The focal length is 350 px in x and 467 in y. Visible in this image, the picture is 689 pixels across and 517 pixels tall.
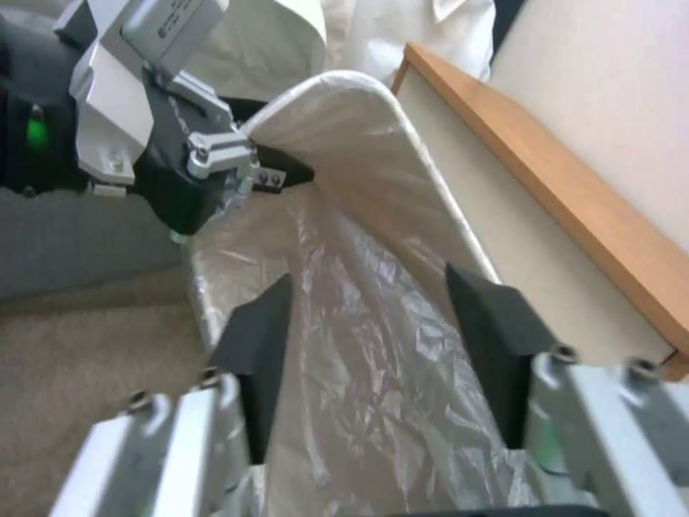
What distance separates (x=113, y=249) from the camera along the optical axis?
0.502 m

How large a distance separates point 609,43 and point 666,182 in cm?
18.8

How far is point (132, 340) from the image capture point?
0.526 metres

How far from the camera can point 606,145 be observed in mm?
562

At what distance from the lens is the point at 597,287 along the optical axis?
295 millimetres

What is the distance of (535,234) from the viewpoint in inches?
13.15

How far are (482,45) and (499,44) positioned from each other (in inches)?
2.92

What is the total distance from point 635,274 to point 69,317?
66.5 cm

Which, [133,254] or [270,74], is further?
[133,254]

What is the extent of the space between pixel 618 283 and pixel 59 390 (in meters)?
0.626

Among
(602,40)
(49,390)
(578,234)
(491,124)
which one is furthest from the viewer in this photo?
(602,40)

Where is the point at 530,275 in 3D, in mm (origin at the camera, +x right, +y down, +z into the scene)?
(181, 11, 340)

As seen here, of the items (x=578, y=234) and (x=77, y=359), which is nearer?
(x=578, y=234)

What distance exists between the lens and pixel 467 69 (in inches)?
24.96

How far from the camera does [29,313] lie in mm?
477

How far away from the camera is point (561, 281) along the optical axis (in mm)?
318

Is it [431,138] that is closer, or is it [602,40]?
[431,138]

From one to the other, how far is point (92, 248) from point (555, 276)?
0.569 metres

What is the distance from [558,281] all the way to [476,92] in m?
0.241

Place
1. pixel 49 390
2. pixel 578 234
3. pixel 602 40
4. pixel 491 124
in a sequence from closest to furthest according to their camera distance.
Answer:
1. pixel 578 234
2. pixel 491 124
3. pixel 49 390
4. pixel 602 40

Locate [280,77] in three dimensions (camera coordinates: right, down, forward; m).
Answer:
(-0.073, -0.154, 0.392)

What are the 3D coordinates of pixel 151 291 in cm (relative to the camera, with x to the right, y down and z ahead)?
(-31.6, 3.9, 57.1)

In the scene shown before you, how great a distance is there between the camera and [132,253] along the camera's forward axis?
52.3cm
